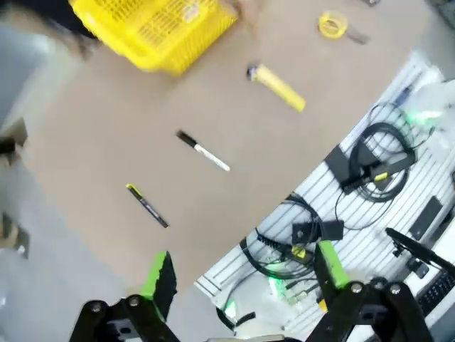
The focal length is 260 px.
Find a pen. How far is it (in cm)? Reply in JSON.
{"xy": [130, 187], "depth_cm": 55.5}
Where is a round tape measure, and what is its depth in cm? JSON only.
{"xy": [332, 25], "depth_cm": 48.2}
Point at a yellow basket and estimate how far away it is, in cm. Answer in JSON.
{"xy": [165, 35], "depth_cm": 50.0}
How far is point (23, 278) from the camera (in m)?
1.668
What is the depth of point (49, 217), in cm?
154.2
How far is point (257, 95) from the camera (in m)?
0.520
